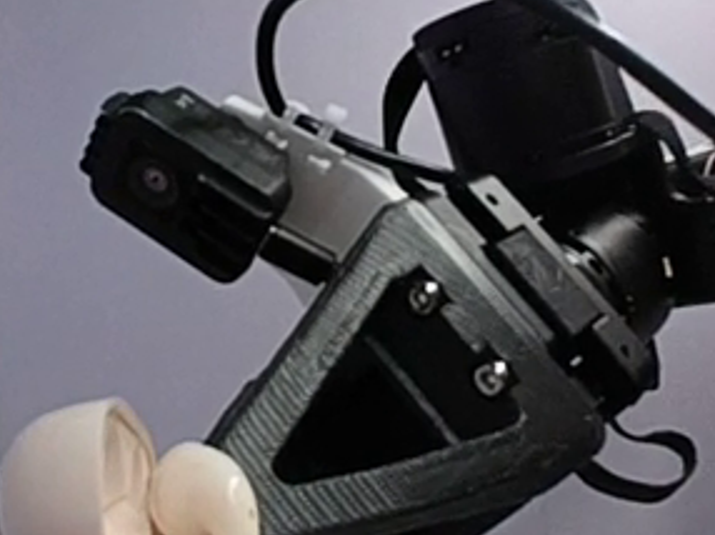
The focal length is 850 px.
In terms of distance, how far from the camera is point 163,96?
0.686 ft

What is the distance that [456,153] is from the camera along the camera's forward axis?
271 millimetres

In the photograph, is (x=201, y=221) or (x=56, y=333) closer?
(x=201, y=221)

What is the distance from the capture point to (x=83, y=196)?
828 millimetres

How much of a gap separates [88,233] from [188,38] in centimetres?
22.0

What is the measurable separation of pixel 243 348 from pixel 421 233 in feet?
2.100

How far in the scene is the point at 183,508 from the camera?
10.2cm

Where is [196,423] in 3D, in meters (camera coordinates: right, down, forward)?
(-0.154, 0.151, 0.802)

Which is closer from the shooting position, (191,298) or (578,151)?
(578,151)

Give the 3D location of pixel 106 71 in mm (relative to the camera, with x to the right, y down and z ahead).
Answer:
(-253, -200, 823)

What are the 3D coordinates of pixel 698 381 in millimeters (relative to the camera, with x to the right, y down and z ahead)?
(298, 99, 702)

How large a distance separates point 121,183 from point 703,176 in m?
0.207

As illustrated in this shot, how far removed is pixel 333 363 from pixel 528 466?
41 mm

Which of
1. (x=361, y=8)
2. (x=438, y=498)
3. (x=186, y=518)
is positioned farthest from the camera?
(x=361, y=8)

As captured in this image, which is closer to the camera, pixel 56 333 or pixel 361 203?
pixel 361 203

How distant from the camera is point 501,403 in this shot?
15.9 centimetres

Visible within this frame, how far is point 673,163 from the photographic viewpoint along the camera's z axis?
0.931 ft

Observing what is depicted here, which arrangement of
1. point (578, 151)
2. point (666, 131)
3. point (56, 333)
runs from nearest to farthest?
point (578, 151)
point (666, 131)
point (56, 333)

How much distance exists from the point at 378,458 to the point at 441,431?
0.052 ft

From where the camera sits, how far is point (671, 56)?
70.8 centimetres

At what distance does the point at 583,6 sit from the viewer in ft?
0.882

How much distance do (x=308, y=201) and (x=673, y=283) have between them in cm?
13.5

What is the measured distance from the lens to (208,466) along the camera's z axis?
0.104 metres
